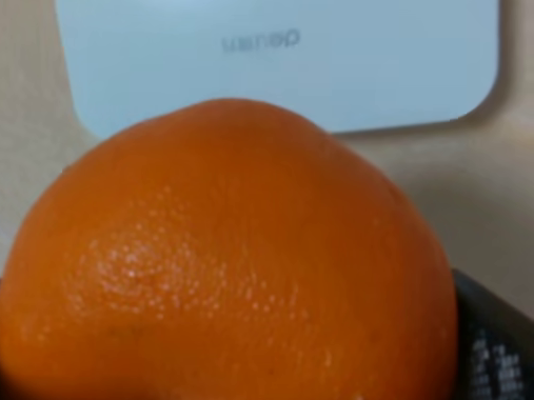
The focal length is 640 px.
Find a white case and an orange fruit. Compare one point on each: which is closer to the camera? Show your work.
White case: pixel (281, 30), depth ≈ 18.8 cm
Orange fruit: pixel (223, 266), depth ≈ 7.9 cm
Depths: 7.9 < 18.8
Closer: orange fruit
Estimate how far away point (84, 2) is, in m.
0.200
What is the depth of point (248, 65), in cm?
19.2
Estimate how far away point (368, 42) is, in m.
0.187
